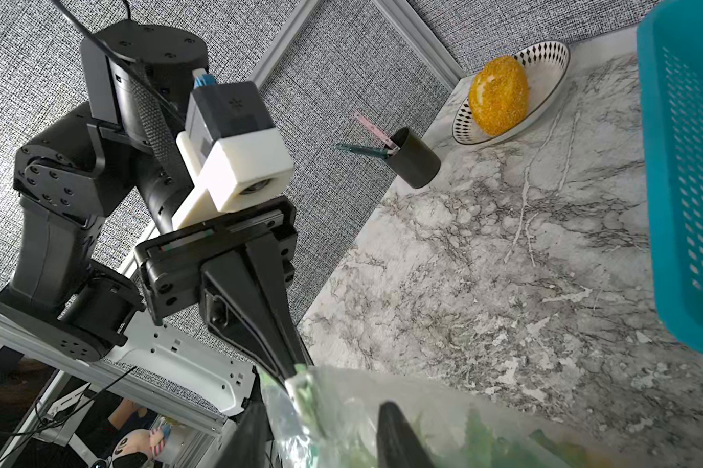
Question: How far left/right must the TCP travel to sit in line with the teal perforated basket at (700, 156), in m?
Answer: It's 0.319 meters to the right.

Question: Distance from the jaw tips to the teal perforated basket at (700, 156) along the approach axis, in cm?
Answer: Estimated 22.6 centimeters.

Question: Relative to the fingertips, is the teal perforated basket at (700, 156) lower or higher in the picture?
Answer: The teal perforated basket at (700, 156) is higher in the picture.

